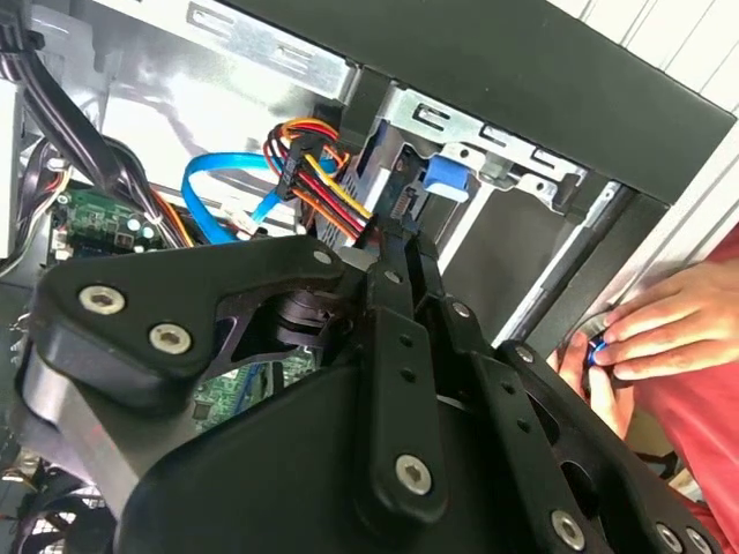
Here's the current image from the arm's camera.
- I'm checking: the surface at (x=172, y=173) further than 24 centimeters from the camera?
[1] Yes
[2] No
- [1] Yes
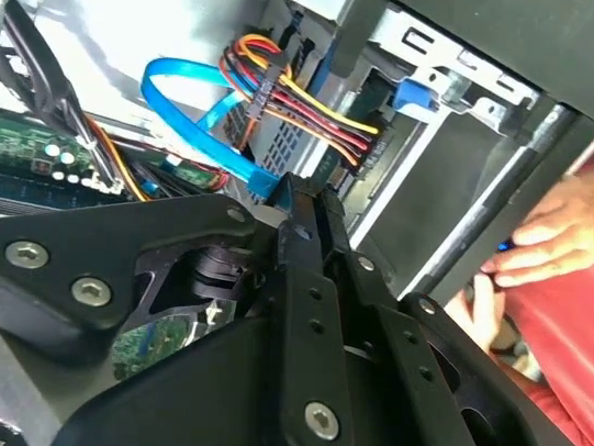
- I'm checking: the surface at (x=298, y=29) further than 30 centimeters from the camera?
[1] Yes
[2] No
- [2] No
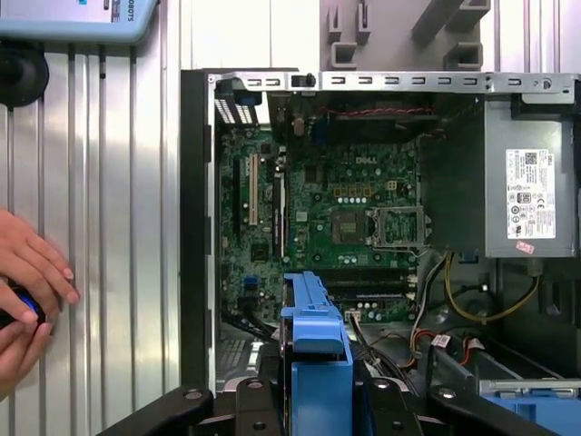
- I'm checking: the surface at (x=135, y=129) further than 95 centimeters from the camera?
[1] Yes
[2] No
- [2] No
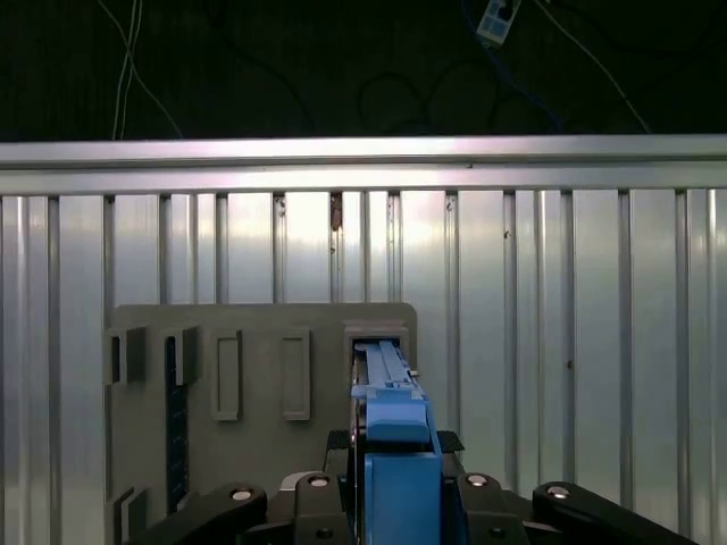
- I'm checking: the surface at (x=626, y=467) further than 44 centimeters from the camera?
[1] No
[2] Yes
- [1] No
